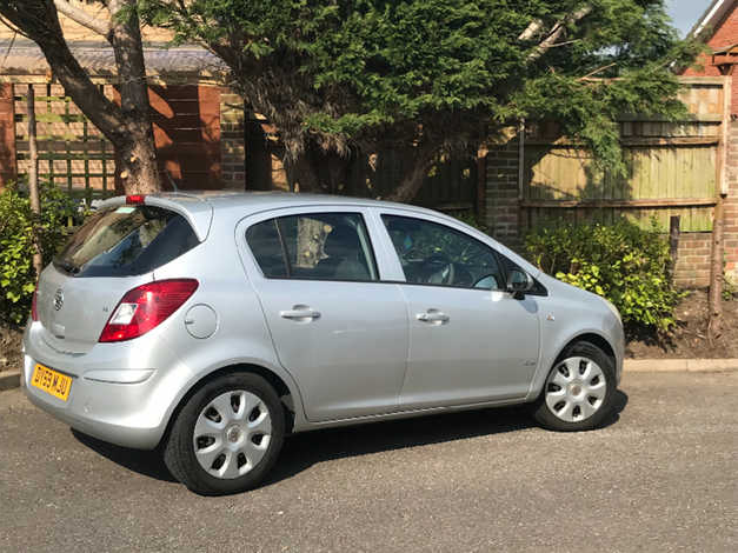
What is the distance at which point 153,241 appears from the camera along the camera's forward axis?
4.70m

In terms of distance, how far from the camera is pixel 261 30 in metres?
6.89

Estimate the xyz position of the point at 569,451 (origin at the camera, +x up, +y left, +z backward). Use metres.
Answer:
(-1.16, -1.33, -5.70)

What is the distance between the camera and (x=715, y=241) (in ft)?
30.4

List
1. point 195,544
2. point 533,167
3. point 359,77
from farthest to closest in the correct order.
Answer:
1. point 533,167
2. point 359,77
3. point 195,544

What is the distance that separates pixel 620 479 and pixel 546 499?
2.07 ft

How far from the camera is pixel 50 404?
4.76m

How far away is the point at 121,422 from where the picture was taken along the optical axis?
4425 mm

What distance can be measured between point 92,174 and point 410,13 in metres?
4.55

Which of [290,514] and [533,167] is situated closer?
[290,514]

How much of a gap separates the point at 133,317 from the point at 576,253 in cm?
570

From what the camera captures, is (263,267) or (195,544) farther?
(263,267)

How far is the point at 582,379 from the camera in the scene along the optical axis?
6087mm

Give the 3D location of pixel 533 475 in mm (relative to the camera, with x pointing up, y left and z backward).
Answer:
(-1201, -992, -5180)

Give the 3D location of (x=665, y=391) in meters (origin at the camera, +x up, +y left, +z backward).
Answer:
(-1.01, -2.61, -7.57)

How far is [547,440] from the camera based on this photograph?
594 cm

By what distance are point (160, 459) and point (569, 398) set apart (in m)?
2.81

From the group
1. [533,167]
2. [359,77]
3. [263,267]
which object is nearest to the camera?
[263,267]

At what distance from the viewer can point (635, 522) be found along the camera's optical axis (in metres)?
4.47

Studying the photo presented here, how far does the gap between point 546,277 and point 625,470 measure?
1.43 metres

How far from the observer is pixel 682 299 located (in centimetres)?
969

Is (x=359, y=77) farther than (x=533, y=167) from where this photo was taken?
No

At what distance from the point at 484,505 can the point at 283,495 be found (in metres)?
1.10
